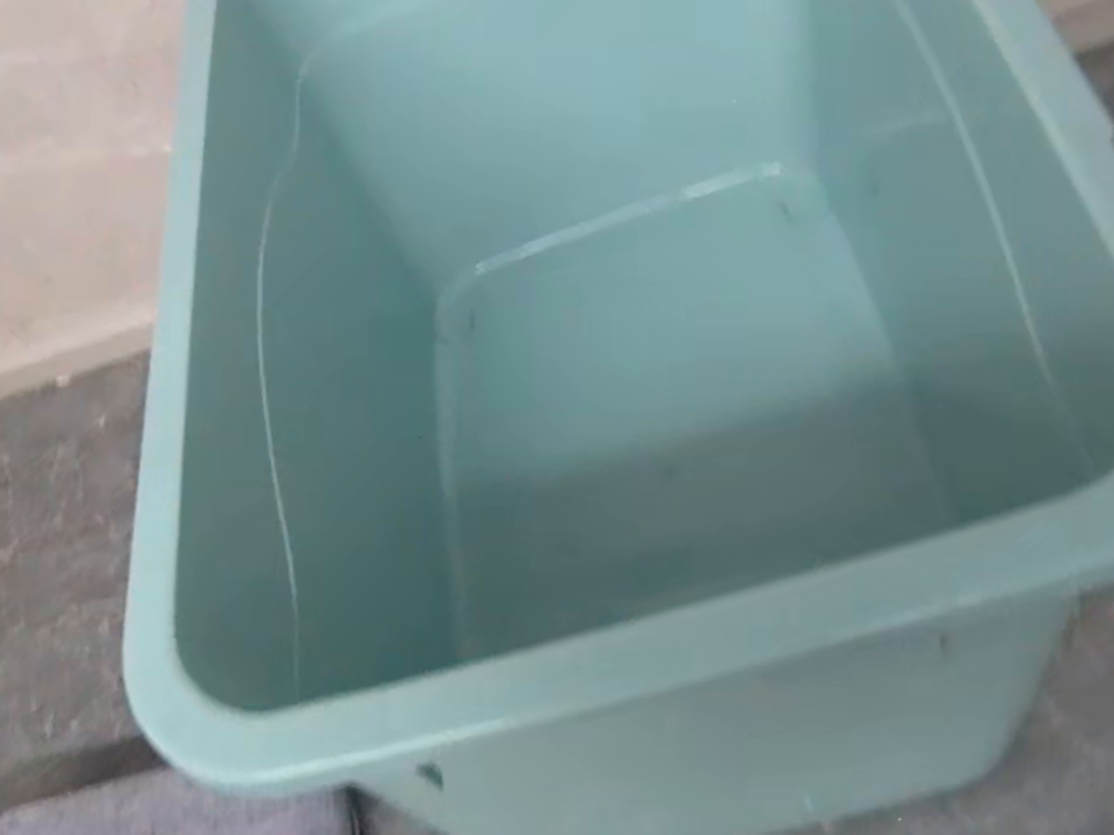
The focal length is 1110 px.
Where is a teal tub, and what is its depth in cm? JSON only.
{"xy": [693, 364], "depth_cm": 45.2}
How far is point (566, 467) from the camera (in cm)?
44.8
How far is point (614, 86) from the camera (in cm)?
45.2
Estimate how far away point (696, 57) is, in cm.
44.3
